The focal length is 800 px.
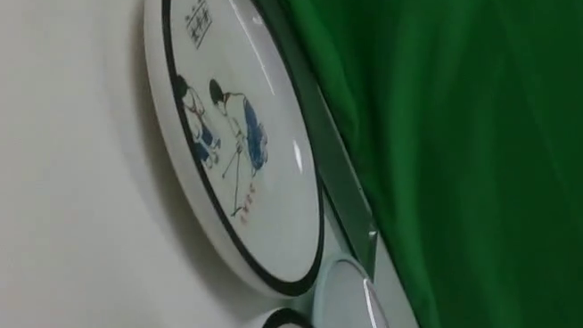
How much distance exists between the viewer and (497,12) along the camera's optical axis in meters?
0.628

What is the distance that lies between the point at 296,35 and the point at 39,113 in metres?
0.347

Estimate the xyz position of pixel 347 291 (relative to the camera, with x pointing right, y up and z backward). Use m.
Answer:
(0.038, -0.087, -0.544)

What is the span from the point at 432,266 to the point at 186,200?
38.3 cm

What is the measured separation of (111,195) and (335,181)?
0.323m

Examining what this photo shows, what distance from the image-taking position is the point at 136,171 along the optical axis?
38.1 centimetres

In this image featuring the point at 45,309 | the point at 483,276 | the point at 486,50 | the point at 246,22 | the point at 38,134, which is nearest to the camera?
the point at 45,309

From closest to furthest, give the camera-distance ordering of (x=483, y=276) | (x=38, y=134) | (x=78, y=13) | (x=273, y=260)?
1. (x=38, y=134)
2. (x=78, y=13)
3. (x=273, y=260)
4. (x=483, y=276)

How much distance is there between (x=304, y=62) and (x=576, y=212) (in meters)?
0.277

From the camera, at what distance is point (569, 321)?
746 mm

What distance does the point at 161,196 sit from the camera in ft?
1.300

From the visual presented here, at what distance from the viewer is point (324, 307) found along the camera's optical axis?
0.526m

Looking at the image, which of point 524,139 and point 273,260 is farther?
point 524,139

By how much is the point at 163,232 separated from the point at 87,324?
81mm

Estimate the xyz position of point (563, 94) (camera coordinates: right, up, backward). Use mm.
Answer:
(227, 59, -650)

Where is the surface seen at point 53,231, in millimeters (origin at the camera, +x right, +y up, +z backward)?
(-87, -25, -312)

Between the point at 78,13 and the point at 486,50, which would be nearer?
the point at 78,13

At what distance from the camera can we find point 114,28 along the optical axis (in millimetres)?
403

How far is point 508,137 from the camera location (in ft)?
2.222

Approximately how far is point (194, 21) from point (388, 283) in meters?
0.350

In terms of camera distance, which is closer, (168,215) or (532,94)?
(168,215)

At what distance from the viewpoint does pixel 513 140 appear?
0.678 metres

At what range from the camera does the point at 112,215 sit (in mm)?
351
